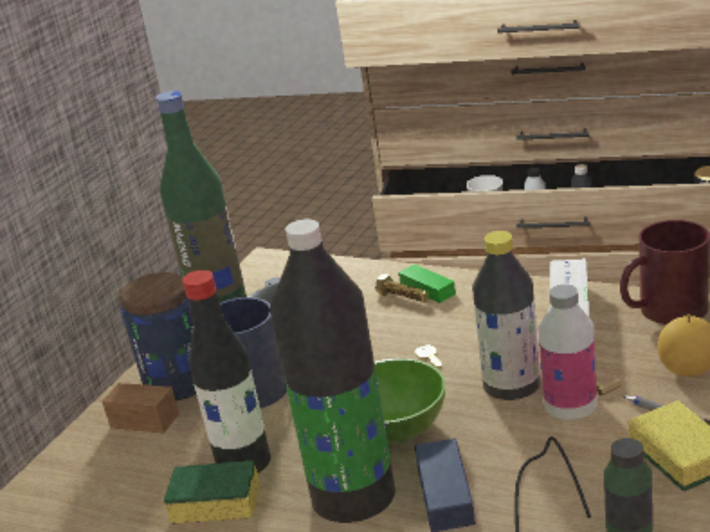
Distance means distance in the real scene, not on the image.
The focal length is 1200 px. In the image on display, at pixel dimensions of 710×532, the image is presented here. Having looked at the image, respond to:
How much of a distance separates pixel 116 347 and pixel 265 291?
0.233 meters

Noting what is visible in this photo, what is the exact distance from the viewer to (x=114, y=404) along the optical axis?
1395 millimetres

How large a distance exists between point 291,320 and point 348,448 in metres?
0.149

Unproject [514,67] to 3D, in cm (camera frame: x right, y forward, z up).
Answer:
(36.9, 279.7, 45.7)

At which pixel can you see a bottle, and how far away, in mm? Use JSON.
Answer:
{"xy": [568, 356], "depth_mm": 1257}

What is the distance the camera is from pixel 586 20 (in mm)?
2514

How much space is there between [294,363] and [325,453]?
103 mm

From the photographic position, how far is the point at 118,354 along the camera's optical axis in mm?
1687

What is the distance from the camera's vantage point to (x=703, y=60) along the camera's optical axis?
106.15 inches

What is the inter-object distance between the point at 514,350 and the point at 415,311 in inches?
10.16

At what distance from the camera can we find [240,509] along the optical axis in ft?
4.023

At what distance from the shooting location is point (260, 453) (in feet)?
4.242

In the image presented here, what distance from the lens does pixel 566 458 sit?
123.1cm

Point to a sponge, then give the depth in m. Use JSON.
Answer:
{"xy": [682, 446], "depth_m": 1.179}

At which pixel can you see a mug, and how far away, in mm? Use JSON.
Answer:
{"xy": [671, 271], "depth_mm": 1398}

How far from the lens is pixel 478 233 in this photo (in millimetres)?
2865

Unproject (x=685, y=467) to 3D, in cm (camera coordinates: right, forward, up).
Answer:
(32.4, 115.0, -19.7)
